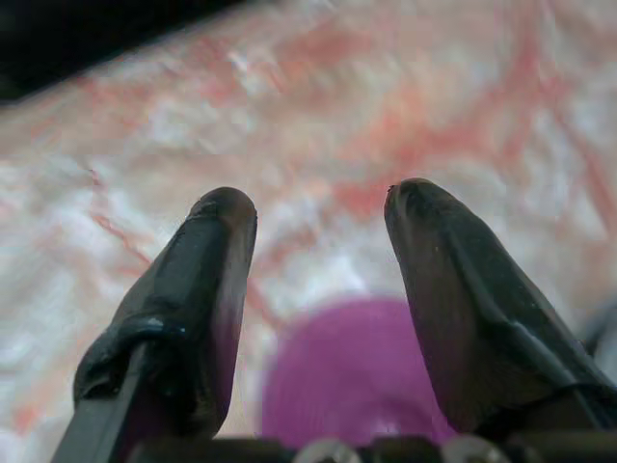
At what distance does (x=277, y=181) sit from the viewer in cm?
34.1

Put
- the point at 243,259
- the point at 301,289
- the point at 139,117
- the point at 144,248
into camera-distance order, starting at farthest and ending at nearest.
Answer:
the point at 139,117 > the point at 144,248 > the point at 301,289 > the point at 243,259

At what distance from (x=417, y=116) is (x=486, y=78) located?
85 millimetres

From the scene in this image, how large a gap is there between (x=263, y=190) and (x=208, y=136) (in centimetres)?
12.4

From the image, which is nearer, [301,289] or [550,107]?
[301,289]

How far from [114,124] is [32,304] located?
10.42 inches

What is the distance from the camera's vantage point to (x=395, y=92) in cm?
39.5

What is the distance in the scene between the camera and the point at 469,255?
0.211 ft

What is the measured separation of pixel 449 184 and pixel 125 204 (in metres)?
0.29

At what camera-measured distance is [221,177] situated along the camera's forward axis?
36.2cm

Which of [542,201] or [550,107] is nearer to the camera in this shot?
[542,201]

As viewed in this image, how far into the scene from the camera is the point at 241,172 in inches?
14.26

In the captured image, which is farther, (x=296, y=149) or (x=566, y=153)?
(x=296, y=149)

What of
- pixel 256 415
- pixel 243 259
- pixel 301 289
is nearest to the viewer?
pixel 243 259

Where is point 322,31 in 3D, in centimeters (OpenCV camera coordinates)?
(1.9, -27.4, 53.7)

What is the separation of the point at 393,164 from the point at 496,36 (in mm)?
236

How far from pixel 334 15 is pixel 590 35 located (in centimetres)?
32.5

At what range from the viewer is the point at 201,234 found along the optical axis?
0.227ft

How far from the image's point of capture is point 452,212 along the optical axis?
7.5cm

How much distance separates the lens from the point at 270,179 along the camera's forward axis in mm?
345

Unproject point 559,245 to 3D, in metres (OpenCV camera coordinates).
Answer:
(0.157, 0.011, 0.240)

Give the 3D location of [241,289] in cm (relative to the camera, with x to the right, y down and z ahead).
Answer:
(-1.4, 1.3, 8.1)

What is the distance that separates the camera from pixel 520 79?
364 mm
